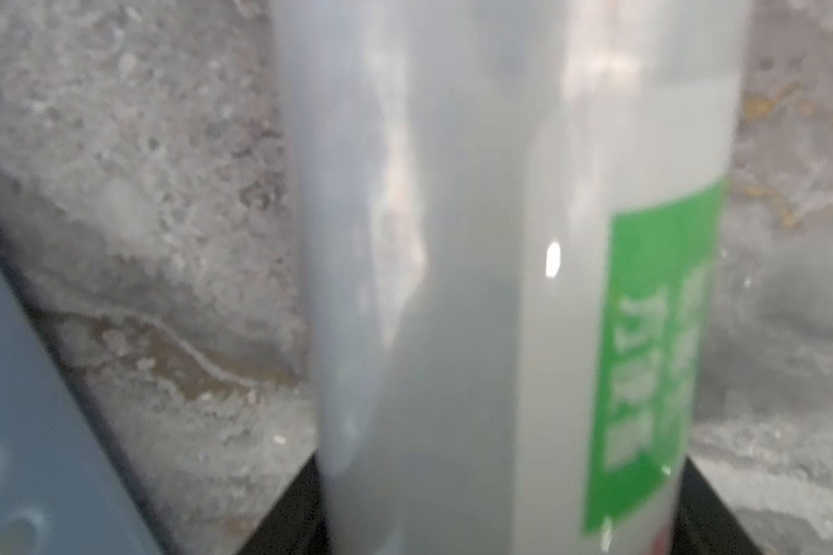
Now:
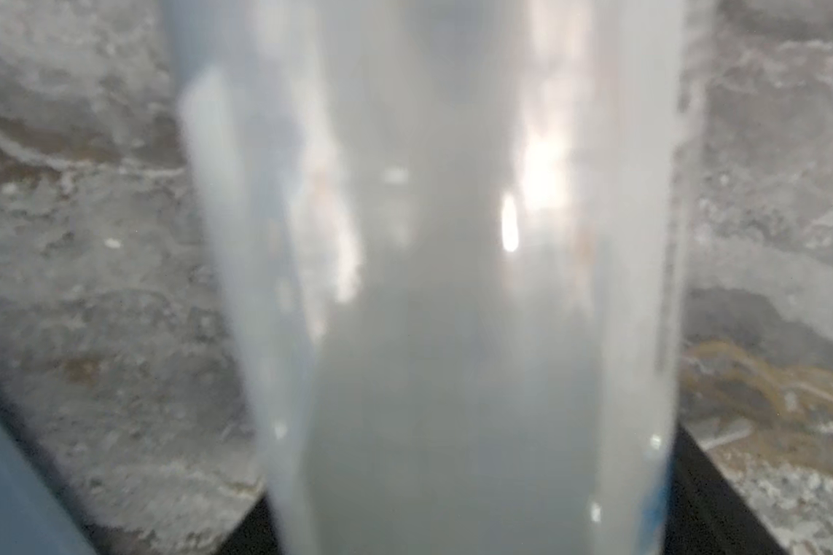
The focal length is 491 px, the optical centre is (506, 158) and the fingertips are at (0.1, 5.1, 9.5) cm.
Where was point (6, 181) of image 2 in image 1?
[205, 392]
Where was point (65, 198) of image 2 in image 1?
[248, 406]
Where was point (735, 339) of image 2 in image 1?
[778, 549]
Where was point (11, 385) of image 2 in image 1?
[179, 532]
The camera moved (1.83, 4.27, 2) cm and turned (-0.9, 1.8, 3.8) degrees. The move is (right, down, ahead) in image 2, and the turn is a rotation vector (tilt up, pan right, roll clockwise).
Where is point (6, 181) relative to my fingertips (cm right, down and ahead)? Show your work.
Same point in image 1: (205, 392)
Lens distortion: small
Corrected for the turn = (205, 392) rotated by (0.9, -1.8, -3.8) degrees = (202, 407)
Shift in y = 407 - 181 = 226 px
Pixels from centre = 407 - 158 = 249 px
Depth = (focal length × move down - pixels from centre × move ahead) / shift = (491 × 4.27 - 249 × 2) / 226 = (2096.57 - 498) / 226 = 1598.57 / 226 = 7.1 cm
Right of the camera = (x - centre x) × depth / focal length = (6 - 506) × 7.1 / 491 = -7.2 cm
Down from the camera = (y - centre y) × depth / focal length = (181 - 158) × 7.1 / 491 = 0.3 cm
From the fingertips = (right, down, depth) - fingertips = (-7.2, 0.3, 7.1) - (0.1, 5.1, 9.5) = (-7.3, -4.8, -2.4) cm
Between the fingers? no
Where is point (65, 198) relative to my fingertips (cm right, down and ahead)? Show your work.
Same point in image 1: (248, 406)
Lens distortion: small
Corrected for the turn = (248, 406) rotated by (0.9, -1.8, -3.8) degrees = (247, 418)
Shift in y = 418 - 198 = 220 px
Pixels from centre = 418 - 158 = 260 px
Depth = (focal length × move down - pixels from centre × move ahead) / shift = (491 × 4.27 - 260 × 2) / 220 = (2096.57 - 520) / 220 = 1576.57 / 220 = 7.2 cm
Right of the camera = (x - centre x) × depth / focal length = (65 - 506) × 7.2 / 491 = -6.5 cm
Down from the camera = (y - centre y) × depth / focal length = (198 - 158) × 7.2 / 491 = 0.6 cm
From the fingertips = (right, down, depth) - fingertips = (-6.5, 0.6, 7.2) - (0.1, 5.1, 9.5) = (-6.6, -4.5, -2.3) cm
Between the fingers? no
